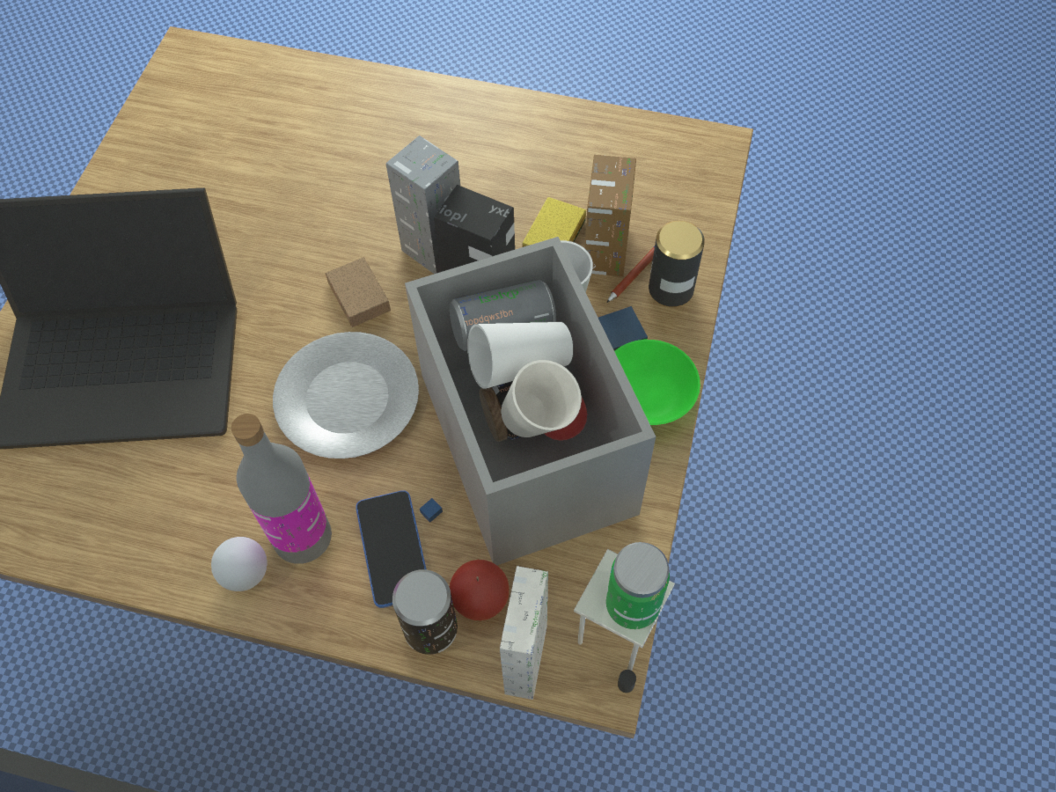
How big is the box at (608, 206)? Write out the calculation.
True span ≈ 17.1 cm
Endpoints: (602, 273), (614, 157)
Span in pixels = √((614 - 602)² + (273 - 157)²) = 117 px
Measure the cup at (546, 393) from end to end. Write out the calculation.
True span ≈ 9.4 cm
Endpoints: (525, 436), (561, 365)
Span in pixels = √((561 - 525)² + (436 - 365)²) = 80 px
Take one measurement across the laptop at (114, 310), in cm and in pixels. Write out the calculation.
True span ≈ 33.0 cm
Endpoints: (108, 192), (122, 441)
Span in pixels = √((122 - 108)² + (441 - 192)²) = 249 px
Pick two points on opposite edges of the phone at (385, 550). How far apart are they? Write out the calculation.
True span ≈ 7.1 cm
Endpoints: (365, 555), (420, 543)
Span in pixels = √((420 - 365)² + (555 - 543)²) = 56 px
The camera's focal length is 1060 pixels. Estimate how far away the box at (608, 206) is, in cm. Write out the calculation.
Distance = focal length × true span / span in pixels = 1060 × 17.1 / 117 = 154.9 cm
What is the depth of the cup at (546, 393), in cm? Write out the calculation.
Distance = focal length × true span / span in pixels = 1060 × 9.4 / 80 = 124.5 cm
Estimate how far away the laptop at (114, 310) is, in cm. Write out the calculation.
Distance = focal length × true span / span in pixels = 1060 × 33.0 / 249 = 140.5 cm
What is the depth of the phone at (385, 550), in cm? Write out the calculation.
Distance = focal length × true span / span in pixels = 1060 × 7.1 / 56 = 134.4 cm
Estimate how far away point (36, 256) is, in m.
1.45
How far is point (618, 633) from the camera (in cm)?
115.9
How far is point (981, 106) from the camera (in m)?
2.59
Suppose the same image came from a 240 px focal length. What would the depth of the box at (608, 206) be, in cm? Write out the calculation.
Distance = focal length × true span / span in pixels = 240 × 17.1 / 117 = 35.1 cm
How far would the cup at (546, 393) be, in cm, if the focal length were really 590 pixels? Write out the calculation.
Distance = focal length × true span / span in pixels = 590 × 9.4 / 80 = 69.3 cm
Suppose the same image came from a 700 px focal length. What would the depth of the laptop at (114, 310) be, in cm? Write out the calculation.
Distance = focal length × true span / span in pixels = 700 × 33.0 / 249 = 92.8 cm
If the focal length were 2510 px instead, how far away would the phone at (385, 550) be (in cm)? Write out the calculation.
Distance = focal length × true span / span in pixels = 2510 × 7.1 / 56 = 318.2 cm
